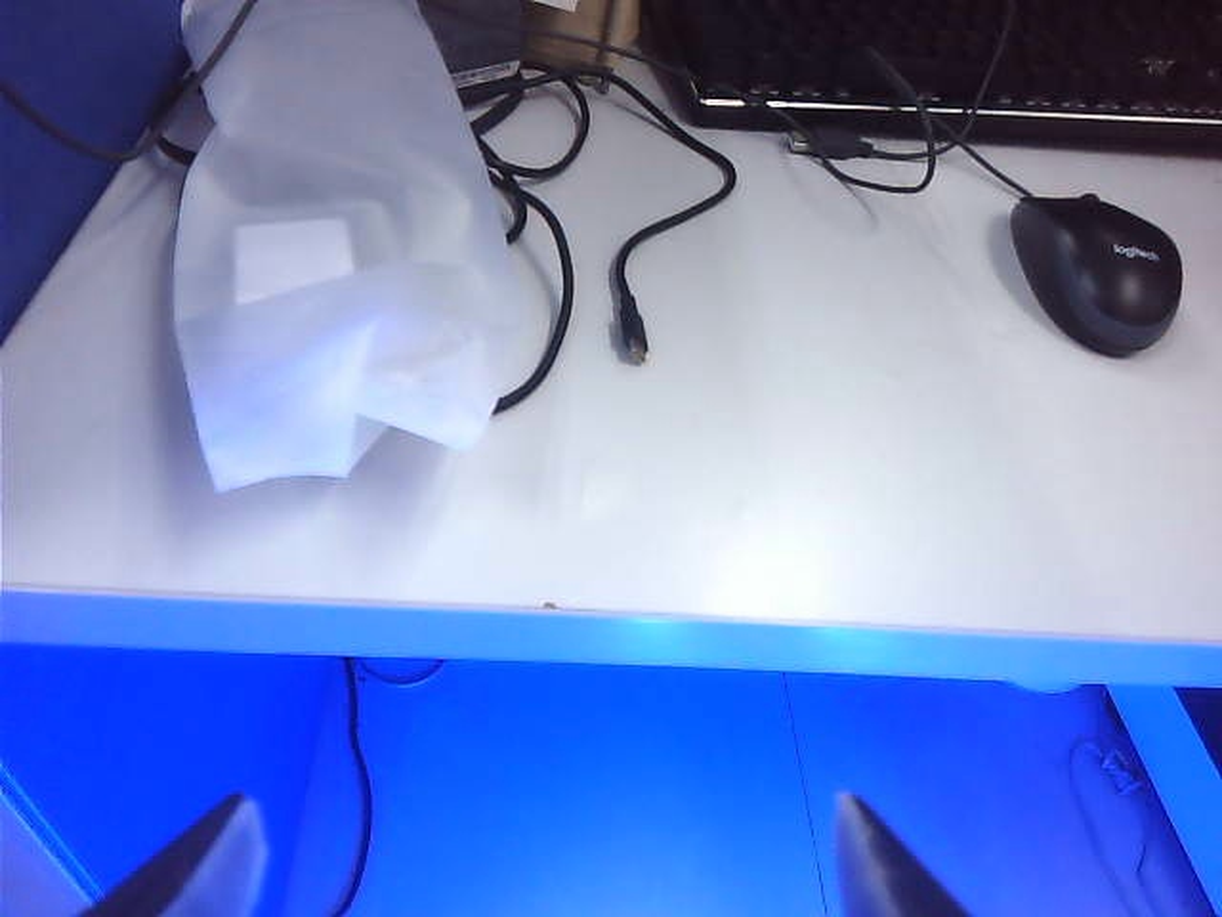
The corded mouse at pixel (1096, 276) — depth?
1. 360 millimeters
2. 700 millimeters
1
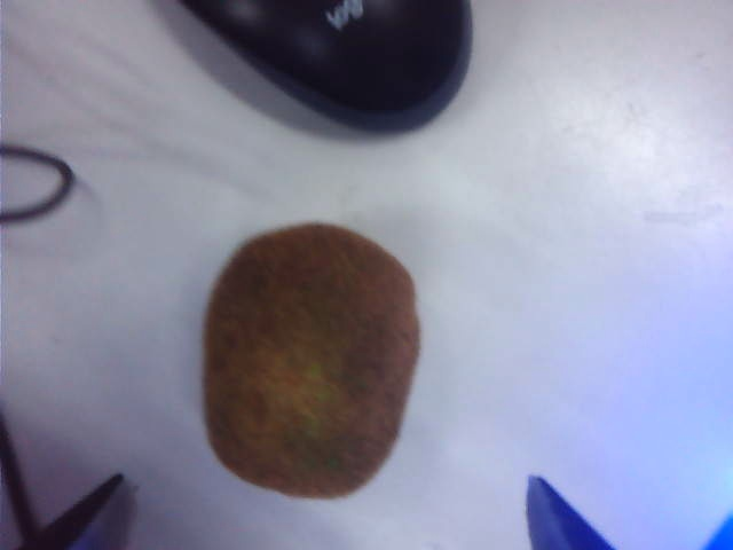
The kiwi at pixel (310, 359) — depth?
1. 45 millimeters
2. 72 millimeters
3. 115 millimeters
3
